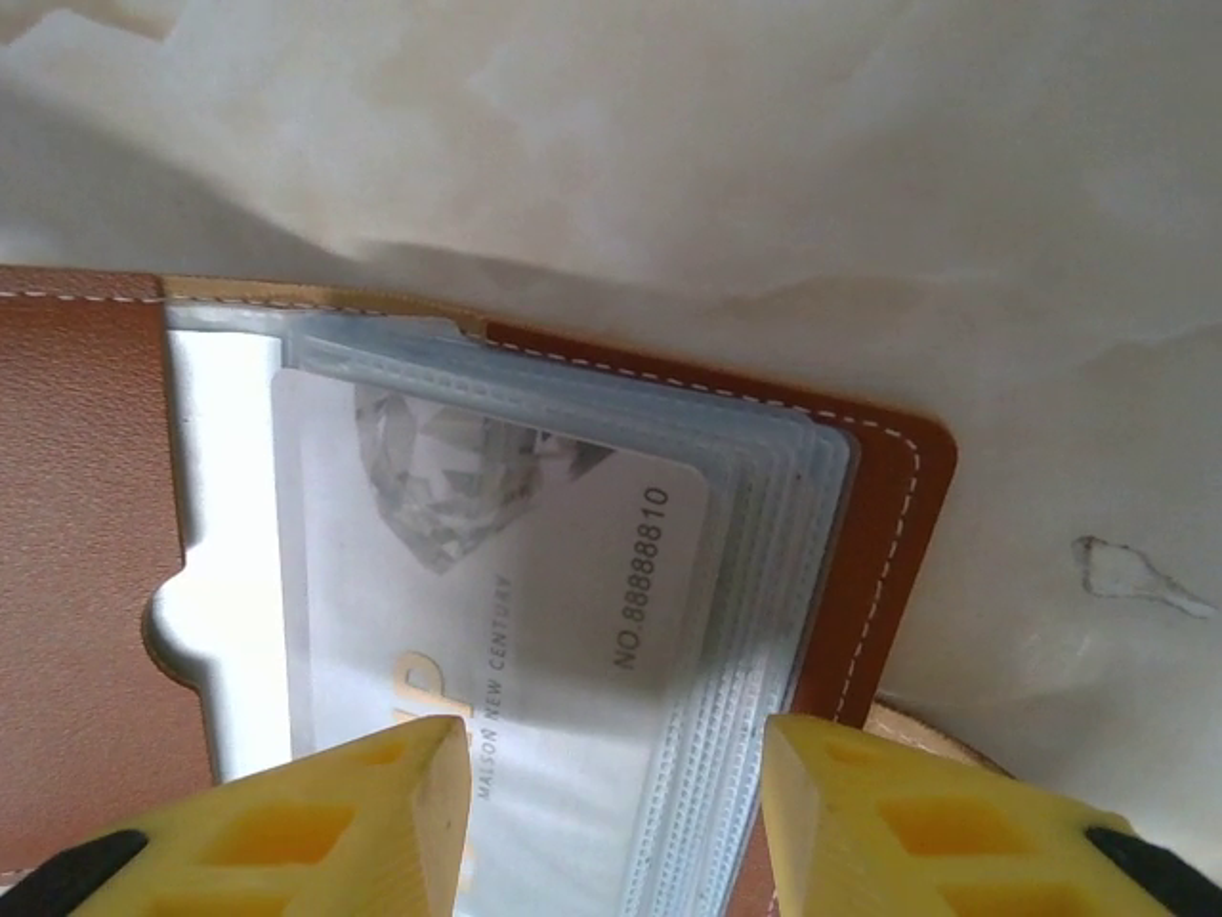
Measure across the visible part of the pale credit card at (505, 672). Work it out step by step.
True size ~ 5.6 cm
Opposite edges: (286, 618), (671, 714)
Size in pixels = sqrt((671 - 286)**2 + (714 - 618)**2) = 397 px
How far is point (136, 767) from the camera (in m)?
0.12
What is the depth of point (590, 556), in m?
0.09
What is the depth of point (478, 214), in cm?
9.3
